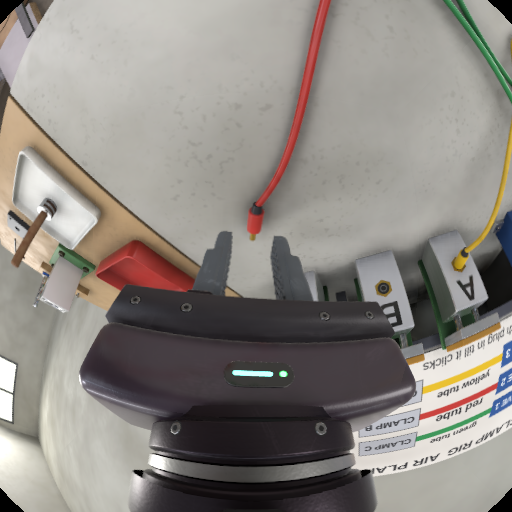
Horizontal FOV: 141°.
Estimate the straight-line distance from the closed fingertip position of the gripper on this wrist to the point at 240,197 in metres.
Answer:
0.046

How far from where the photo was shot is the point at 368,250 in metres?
0.236

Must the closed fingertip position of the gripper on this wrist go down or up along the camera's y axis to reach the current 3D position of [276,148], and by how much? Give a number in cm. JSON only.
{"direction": "up", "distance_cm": 6.9}

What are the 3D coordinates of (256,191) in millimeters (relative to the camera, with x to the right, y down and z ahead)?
(0, -55, 172)

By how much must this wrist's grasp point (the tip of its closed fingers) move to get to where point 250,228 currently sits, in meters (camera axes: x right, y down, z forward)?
(-0.002, -0.017, 0.028)

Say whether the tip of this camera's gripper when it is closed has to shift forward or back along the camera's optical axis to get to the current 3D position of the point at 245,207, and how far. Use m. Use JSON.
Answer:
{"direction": "forward", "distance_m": 0.024}

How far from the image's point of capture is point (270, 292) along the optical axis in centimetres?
33.7

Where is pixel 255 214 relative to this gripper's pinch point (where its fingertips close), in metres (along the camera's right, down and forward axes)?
(0.003, -0.027, 0.014)

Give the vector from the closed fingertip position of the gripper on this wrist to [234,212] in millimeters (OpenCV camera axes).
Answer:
(-17, -32, 29)

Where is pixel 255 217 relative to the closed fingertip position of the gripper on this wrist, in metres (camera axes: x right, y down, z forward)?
(0.003, -0.024, 0.015)

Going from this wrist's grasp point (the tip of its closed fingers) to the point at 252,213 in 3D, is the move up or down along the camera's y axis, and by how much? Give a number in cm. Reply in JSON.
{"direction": "up", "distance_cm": 2.8}

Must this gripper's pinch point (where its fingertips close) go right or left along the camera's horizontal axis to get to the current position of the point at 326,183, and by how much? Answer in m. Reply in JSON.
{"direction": "right", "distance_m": 0.062}

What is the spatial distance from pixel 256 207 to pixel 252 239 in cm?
4.5

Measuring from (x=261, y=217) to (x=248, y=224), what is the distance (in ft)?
0.053

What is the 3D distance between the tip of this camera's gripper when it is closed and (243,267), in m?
0.114

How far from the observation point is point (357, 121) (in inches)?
4.42

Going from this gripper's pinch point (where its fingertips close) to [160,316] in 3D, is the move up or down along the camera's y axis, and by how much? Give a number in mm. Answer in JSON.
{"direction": "down", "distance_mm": 30}

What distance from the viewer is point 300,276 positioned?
0.377 ft

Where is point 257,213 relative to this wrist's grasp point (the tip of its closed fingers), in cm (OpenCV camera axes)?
(0.4, -2.8, 1.4)
